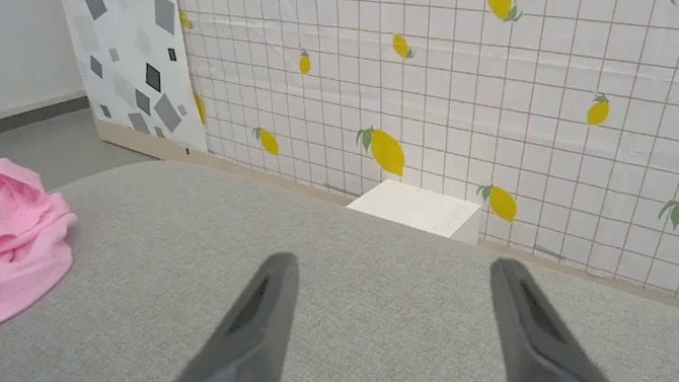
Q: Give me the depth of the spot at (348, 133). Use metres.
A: 1.070
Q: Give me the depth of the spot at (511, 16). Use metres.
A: 0.783
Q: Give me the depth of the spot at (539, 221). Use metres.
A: 0.875
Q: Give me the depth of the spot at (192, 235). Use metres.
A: 0.448
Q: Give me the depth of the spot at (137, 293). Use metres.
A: 0.373
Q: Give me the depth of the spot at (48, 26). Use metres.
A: 1.898
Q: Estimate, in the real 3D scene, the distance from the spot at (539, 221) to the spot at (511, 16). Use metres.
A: 0.351
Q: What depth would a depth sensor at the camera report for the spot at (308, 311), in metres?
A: 0.342
